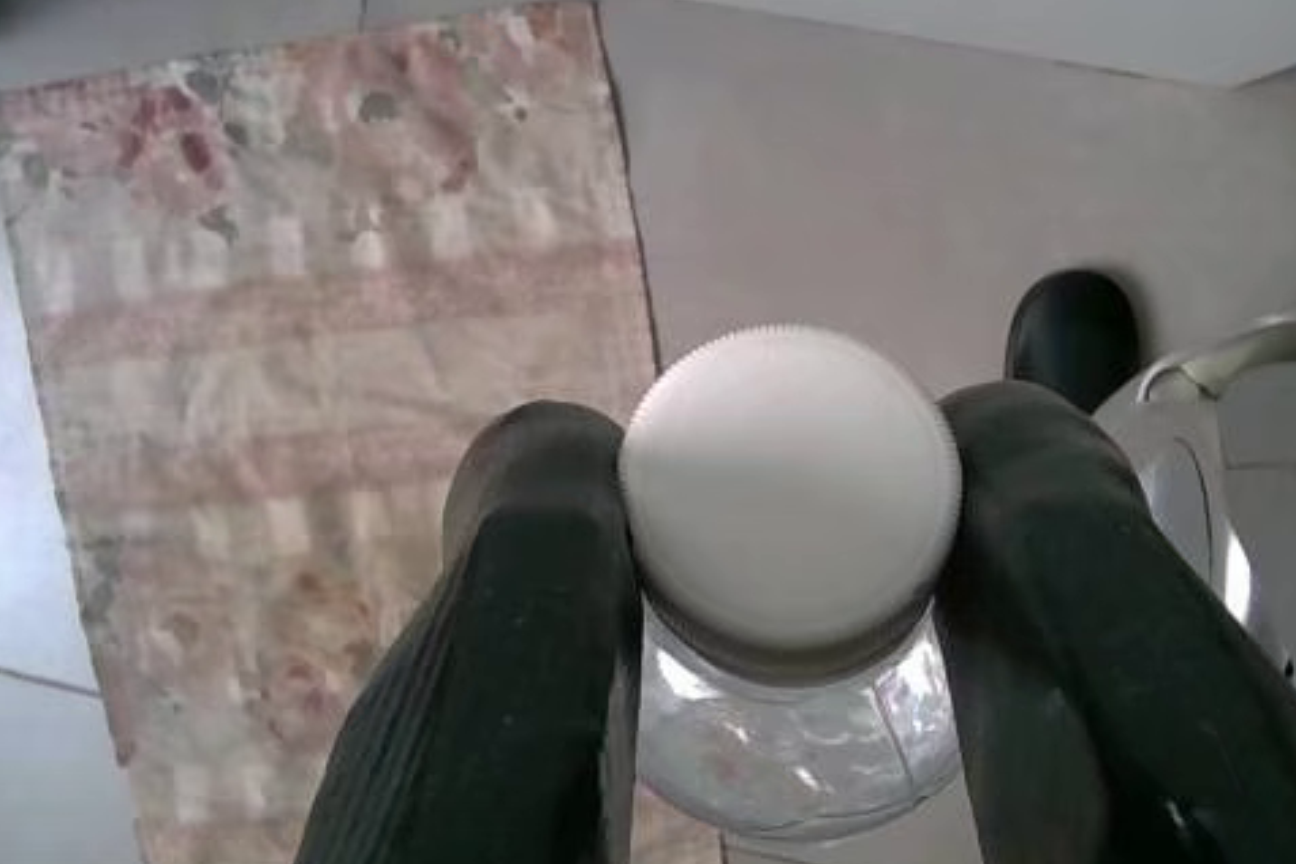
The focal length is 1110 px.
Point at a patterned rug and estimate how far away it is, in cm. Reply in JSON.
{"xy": [305, 256], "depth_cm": 69.0}
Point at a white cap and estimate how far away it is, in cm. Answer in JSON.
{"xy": [789, 460], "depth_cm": 8.4}
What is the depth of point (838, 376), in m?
0.09
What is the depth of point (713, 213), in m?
0.65
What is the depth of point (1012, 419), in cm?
8.9
